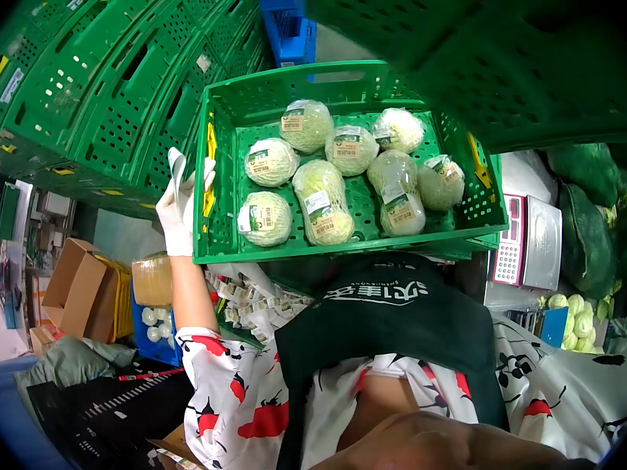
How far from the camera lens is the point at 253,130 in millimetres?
636

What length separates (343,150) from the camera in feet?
1.602

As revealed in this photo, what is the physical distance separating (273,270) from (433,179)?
3.706 ft

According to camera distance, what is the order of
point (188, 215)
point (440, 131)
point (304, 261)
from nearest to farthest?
point (188, 215), point (440, 131), point (304, 261)

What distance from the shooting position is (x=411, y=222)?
0.471 metres

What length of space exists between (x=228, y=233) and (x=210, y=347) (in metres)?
0.300

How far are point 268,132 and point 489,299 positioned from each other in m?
0.865

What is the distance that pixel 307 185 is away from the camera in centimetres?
50.9

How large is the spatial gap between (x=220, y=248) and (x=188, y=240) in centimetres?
11.8

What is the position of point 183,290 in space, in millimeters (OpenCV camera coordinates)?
(-234, 101, 382)

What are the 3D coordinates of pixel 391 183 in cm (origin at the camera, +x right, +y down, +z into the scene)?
(16.6, -11.1, 49.1)

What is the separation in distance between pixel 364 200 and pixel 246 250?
1.067 ft

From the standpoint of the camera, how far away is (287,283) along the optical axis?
1418 millimetres

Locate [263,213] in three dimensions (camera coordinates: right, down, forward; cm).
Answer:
(-10.4, -4.4, 49.1)

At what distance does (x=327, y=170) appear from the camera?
0.502 metres

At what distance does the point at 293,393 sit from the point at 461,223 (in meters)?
0.553

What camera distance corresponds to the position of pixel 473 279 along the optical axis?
3.927 ft

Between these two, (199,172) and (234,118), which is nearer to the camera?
(199,172)

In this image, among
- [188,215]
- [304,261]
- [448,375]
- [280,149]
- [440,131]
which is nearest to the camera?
[448,375]

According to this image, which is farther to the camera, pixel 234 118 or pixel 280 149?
pixel 234 118

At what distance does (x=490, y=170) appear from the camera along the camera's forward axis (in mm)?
368

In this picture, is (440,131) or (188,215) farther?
(440,131)

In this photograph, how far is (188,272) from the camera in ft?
1.292
